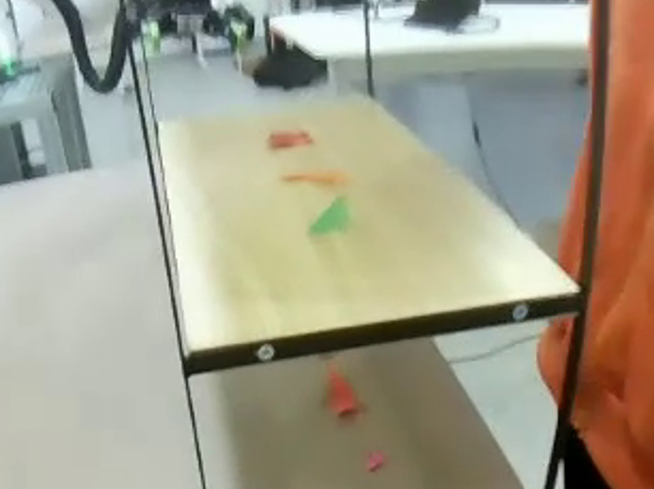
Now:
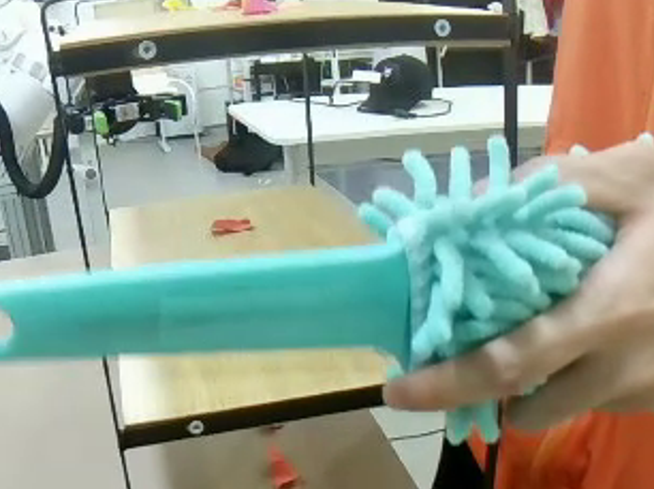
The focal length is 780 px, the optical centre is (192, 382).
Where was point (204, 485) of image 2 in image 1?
[263, 412]
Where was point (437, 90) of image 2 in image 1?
[483, 7]
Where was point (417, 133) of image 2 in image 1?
[470, 49]
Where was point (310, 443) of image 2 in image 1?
[370, 367]
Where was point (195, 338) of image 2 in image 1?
moved
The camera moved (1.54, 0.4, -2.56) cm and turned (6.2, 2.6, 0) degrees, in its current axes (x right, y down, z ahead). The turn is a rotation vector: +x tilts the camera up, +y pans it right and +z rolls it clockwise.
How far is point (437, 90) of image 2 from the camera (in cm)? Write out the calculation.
Same point in image 1: (483, 7)
Lens distortion: too large to triangulate
Depth ≈ 184.0 cm
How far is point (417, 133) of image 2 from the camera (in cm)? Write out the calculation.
Same point in image 1: (470, 49)
Lens distortion: too large to triangulate
Depth ≈ 148.9 cm
